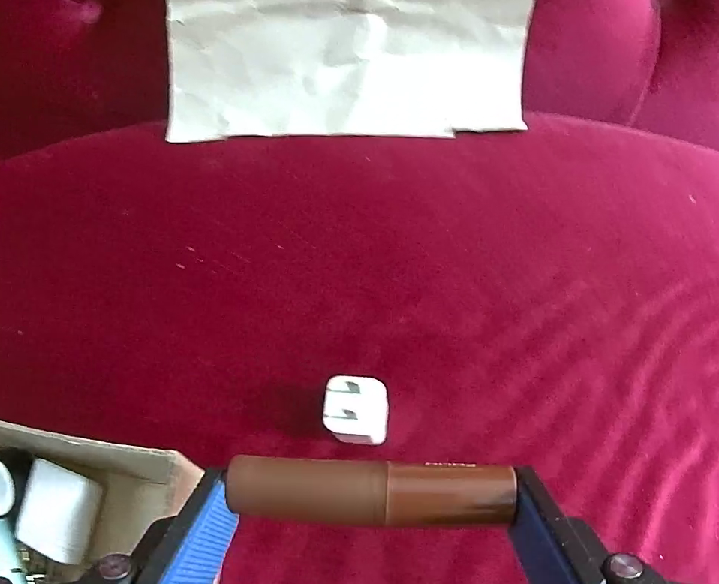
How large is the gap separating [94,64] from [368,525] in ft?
1.54

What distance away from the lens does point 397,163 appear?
0.34m

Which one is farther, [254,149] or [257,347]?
[254,149]

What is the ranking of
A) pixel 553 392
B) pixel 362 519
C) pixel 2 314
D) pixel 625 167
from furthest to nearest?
pixel 625 167 > pixel 2 314 > pixel 553 392 > pixel 362 519

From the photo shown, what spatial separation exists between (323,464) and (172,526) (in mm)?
39

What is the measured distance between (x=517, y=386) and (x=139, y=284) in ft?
0.82

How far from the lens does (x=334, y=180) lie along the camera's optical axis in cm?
32.7

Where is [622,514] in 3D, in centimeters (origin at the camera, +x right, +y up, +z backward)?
(14.2, -11.6, -19.7)

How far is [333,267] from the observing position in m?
0.29

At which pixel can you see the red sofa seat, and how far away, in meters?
(530, 297), 0.267 meters

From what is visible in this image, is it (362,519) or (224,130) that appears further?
(224,130)

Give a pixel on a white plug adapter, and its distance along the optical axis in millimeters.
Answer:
[354, 410], 210 millimeters

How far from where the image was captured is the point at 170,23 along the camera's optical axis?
1.069ft

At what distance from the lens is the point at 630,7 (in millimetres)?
299

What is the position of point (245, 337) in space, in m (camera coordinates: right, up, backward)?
(-0.067, -0.026, -0.263)

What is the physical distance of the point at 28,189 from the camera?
0.37 metres

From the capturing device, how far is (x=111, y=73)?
14.65 inches

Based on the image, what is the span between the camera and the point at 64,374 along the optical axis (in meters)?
0.26

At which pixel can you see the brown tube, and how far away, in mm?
(373, 494), 97 mm

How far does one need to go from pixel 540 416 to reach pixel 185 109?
366 mm
